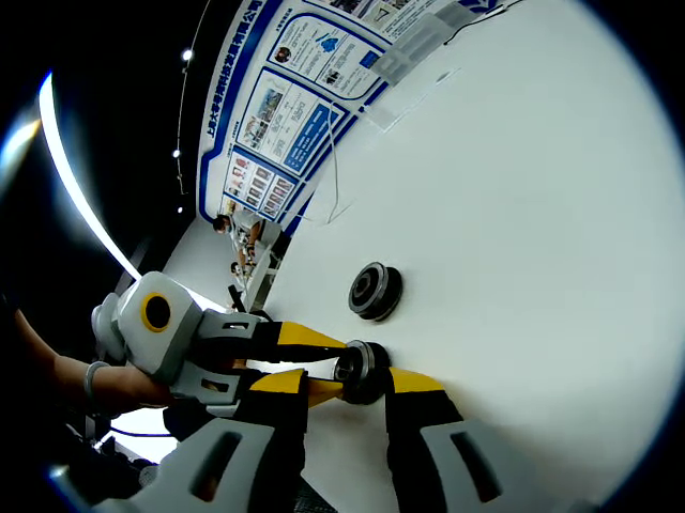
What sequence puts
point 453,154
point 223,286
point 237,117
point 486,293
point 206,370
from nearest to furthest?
point 486,293 < point 206,370 < point 453,154 < point 237,117 < point 223,286

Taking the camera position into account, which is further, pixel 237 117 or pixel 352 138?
pixel 237 117

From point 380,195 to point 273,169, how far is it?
288.5 centimetres

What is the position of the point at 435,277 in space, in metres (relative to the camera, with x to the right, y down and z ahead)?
(0.056, 0.008, 0.135)

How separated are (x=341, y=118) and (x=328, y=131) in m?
0.24

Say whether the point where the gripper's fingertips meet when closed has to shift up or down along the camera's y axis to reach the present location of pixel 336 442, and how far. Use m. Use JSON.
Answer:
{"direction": "down", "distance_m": 0.066}

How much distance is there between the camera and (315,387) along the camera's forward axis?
117 mm

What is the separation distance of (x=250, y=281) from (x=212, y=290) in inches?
101.64

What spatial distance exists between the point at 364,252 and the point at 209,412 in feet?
0.68

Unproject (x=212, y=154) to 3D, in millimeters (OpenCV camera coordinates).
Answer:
(-1960, -1610, 2603)

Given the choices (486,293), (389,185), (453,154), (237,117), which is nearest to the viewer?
(486,293)

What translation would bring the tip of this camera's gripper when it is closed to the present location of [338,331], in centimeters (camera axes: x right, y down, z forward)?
(-1.1, 0.1, 8.0)

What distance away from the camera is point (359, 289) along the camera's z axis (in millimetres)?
170

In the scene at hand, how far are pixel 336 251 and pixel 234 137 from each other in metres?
2.95

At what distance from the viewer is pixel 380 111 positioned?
40.4 cm

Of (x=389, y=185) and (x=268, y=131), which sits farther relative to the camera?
(x=268, y=131)

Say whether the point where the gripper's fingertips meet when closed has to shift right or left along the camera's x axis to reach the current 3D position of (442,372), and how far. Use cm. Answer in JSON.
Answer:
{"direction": "right", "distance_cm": 4.4}

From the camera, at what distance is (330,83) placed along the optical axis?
1.65 metres

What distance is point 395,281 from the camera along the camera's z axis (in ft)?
0.51

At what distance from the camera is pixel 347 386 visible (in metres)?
0.12

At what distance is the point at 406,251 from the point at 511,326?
108 mm

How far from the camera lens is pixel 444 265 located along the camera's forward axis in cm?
13.3

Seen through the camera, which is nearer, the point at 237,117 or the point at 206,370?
the point at 206,370

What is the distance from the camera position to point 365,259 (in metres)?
0.23

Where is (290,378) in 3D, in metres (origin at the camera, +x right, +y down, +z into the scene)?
(-0.026, 0.053, 0.093)

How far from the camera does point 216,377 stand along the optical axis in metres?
0.12

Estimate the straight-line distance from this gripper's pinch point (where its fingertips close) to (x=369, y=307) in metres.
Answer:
0.04
